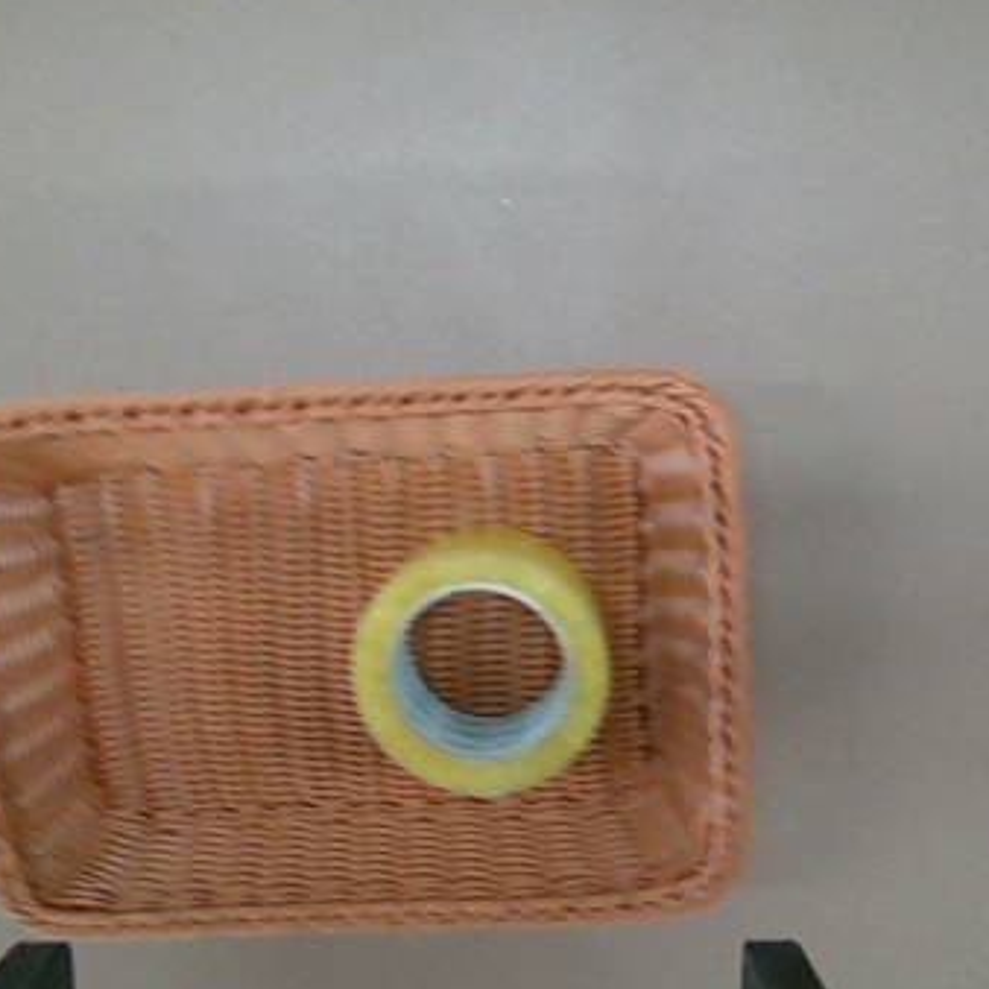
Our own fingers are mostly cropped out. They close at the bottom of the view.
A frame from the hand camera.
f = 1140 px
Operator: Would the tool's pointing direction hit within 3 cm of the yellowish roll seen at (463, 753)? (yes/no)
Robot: no
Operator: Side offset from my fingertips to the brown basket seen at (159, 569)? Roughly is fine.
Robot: 15 cm to the left
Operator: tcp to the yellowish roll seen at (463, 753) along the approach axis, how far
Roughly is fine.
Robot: 34 cm
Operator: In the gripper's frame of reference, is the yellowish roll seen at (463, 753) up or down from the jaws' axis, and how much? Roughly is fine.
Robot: 6 cm down
